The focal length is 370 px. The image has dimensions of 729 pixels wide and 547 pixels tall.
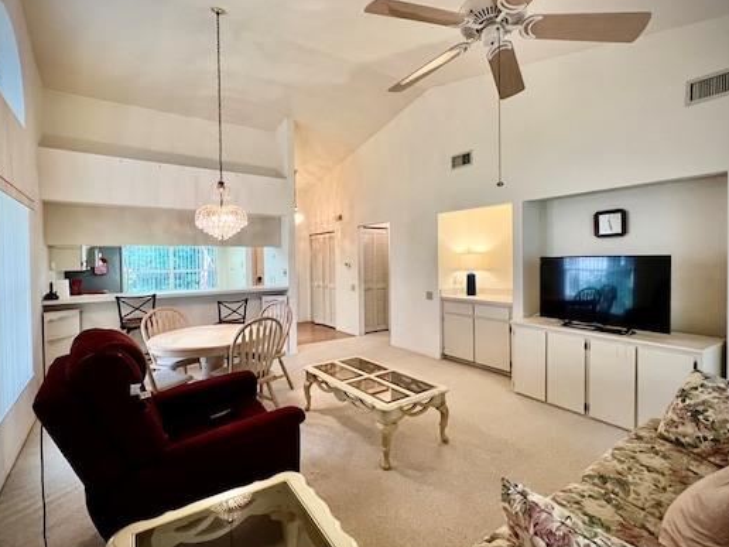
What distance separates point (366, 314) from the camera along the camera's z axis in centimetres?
698

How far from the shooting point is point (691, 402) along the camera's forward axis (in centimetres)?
198

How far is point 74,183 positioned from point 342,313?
453cm

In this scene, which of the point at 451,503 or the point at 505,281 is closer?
the point at 451,503

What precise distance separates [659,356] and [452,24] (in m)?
2.85

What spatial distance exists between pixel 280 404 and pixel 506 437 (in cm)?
206

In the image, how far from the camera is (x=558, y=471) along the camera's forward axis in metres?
2.52

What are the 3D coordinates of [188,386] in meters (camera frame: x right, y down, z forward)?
(-1.11, 0.71, 2.38)

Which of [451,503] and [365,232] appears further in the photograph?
[365,232]

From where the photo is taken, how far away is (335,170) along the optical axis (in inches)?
281

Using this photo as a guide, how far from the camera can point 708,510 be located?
3.74 ft

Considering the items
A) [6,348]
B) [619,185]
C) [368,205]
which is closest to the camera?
[6,348]

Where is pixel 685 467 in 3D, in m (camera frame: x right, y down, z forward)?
(1.54, 0.92, 1.80)

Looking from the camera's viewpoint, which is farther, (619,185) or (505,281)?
(505,281)

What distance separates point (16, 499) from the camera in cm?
231

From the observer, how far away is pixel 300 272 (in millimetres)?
8373

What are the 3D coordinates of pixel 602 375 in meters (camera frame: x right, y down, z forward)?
(2.05, 0.87, 3.23)

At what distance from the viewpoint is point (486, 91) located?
4.28m

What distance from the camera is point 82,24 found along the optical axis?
3512mm

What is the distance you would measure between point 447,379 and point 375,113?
3807 millimetres

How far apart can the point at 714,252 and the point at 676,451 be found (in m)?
2.11

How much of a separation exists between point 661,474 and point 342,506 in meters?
1.63

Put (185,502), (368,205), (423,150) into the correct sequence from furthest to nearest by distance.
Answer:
(368,205)
(423,150)
(185,502)
